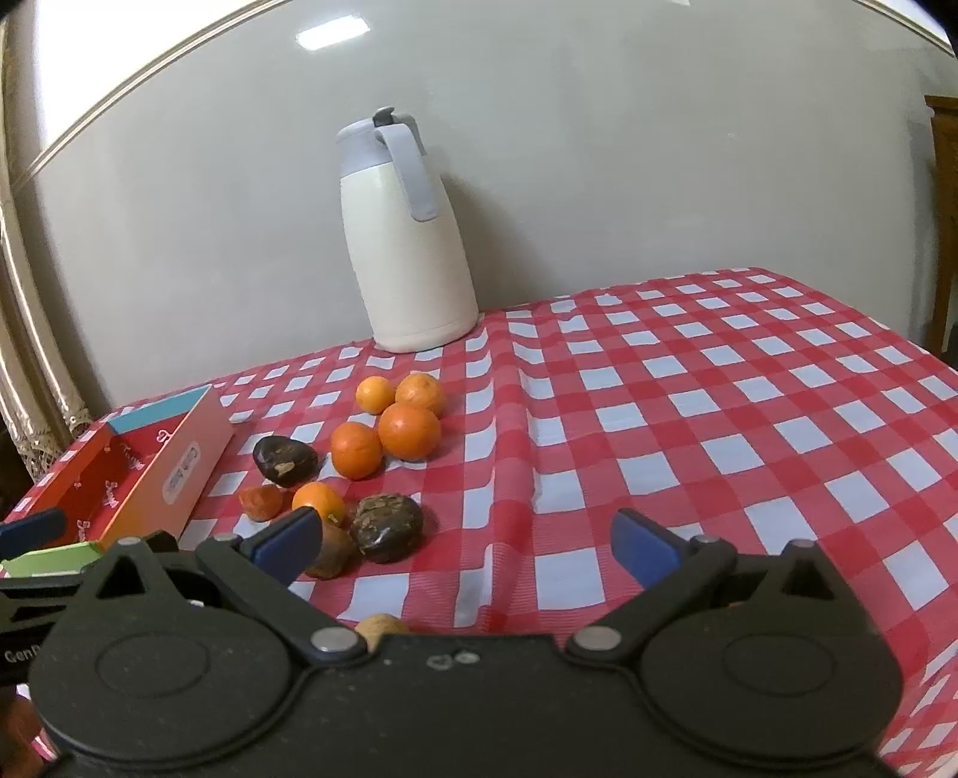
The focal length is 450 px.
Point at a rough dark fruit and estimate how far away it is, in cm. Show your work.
Position in the image: (387, 525)
Opposite edges: (350, 529), (422, 529)
Apparent span = 422 - 350 = 72 px
True span: about 3.9 cm
Distance = focal length * true span / apparent span = 450 * 3.9 / 72 = 24.4 cm
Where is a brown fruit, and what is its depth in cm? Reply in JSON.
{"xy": [261, 503], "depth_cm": 27.3}
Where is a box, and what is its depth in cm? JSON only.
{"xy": [105, 471], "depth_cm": 36.5}
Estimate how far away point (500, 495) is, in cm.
23.3
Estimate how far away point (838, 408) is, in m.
0.23
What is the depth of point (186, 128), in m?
0.47
